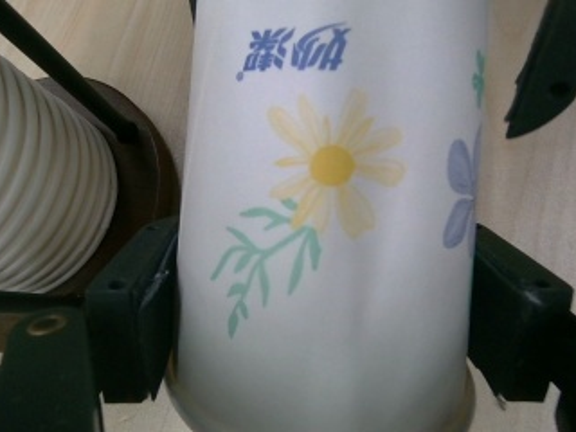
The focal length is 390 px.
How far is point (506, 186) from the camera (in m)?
0.13
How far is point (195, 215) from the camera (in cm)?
6.0
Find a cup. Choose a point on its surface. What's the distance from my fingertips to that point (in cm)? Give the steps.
Where the fingertips would meet: pixel (305, 242), depth ≈ 11.4 cm
Cup: pixel (332, 225), depth ≈ 4.9 cm
Forward = object depth − fingertip depth = 4.9 − 11.4 = -6.5 cm
Right of the fingertips ≈ -0.2 cm
Down from the fingertips ≈ -0.6 cm
Distance = √(forward² + right² + down²) = √((-6.5)² + (-0.2)² + (-0.6)²) = 6.5 cm
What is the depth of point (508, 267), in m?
0.06
